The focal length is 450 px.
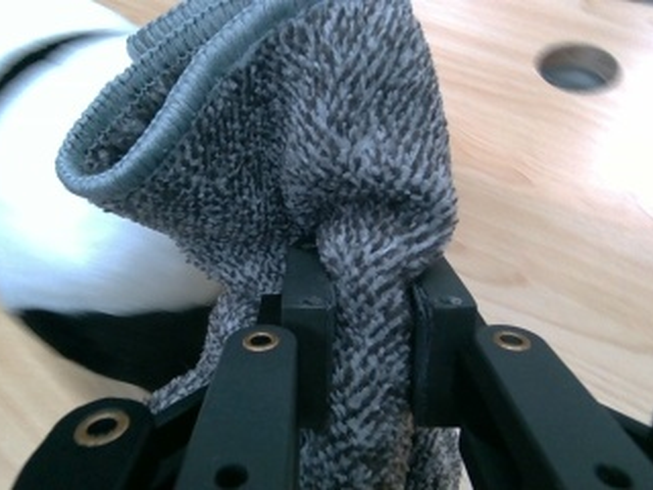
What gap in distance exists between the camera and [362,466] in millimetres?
77

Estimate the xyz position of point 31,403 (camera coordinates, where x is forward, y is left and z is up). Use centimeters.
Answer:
(21.9, 14.7, -7.9)

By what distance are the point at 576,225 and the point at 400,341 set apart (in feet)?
0.638

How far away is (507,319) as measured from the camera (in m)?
0.211

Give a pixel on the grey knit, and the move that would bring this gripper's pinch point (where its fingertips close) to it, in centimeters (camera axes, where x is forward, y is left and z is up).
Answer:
(321,174), offset (-3.1, 0.9, 1.9)

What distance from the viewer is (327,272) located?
8.5cm

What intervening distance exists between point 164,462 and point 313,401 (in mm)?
25

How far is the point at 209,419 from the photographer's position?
0.177ft

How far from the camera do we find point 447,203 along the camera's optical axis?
0.273ft

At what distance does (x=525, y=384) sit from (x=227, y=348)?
1.71 inches

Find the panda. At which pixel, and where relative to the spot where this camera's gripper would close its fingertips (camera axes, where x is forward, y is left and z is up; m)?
(35, 205), offset (0.036, 0.107, 0.020)

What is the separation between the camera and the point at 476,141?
0.884 ft

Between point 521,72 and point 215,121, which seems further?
point 521,72

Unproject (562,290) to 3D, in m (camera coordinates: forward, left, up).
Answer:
(0.214, -0.114, -0.022)

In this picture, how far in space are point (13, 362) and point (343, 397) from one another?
23.1cm

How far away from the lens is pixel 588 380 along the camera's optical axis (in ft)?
0.632

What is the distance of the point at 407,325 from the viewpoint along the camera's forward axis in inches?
3.16

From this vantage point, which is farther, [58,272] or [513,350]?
[58,272]

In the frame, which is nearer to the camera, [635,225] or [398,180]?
[398,180]
